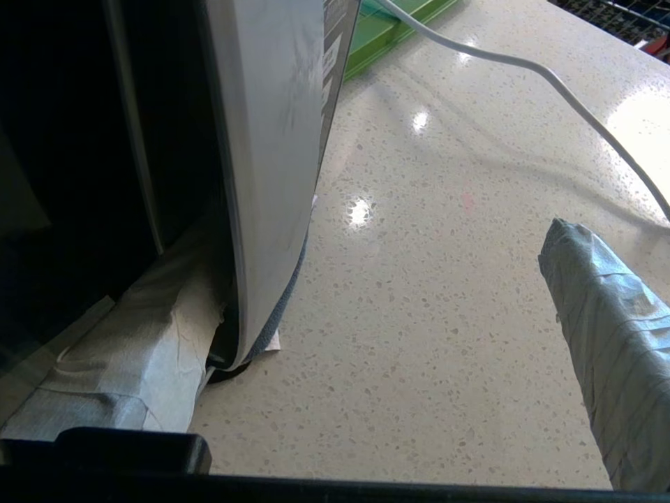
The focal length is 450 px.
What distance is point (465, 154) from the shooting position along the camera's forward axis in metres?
0.378

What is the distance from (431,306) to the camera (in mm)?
299

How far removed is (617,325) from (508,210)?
11.24 inches

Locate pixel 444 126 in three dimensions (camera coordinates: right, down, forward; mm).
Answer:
(96, -109, 389)

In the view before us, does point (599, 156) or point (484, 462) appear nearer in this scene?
point (484, 462)

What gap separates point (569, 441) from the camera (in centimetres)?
27.3

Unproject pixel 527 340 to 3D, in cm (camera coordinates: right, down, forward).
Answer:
(13.1, 6.0, 30.2)

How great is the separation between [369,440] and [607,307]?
187mm

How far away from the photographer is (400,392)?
0.872 ft

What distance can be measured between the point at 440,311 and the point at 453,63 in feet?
0.868

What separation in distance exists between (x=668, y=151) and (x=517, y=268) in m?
0.247

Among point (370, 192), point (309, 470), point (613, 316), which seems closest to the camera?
point (613, 316)

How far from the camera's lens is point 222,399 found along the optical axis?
0.816 feet

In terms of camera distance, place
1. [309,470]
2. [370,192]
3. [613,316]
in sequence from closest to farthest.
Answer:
[613,316] < [309,470] < [370,192]

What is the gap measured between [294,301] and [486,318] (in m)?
0.130

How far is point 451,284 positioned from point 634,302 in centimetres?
22.3

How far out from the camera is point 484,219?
34.6cm

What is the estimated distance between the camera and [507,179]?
373 millimetres

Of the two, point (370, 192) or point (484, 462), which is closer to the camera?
point (484, 462)

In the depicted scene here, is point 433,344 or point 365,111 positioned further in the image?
point 365,111

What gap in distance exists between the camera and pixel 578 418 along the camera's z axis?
0.924ft

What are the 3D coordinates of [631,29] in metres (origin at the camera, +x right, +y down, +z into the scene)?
(0.566, -0.423, 0.837)

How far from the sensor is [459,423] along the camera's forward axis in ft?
0.863
